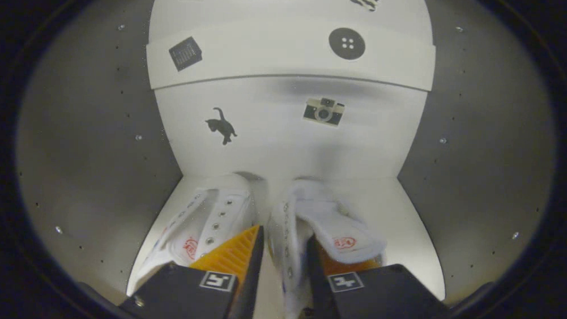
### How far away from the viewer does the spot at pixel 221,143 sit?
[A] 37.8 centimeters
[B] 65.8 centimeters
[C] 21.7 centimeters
C

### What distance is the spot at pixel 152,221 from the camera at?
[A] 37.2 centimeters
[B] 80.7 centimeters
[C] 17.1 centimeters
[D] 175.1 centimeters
C

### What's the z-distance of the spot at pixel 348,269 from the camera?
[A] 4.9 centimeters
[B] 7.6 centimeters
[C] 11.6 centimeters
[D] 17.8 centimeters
B

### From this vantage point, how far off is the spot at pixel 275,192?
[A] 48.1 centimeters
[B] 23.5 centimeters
B

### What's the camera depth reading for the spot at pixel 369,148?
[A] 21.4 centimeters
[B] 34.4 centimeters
A

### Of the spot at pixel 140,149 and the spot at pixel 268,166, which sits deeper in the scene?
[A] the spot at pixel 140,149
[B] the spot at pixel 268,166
B

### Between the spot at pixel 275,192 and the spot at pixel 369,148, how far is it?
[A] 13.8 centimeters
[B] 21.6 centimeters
A

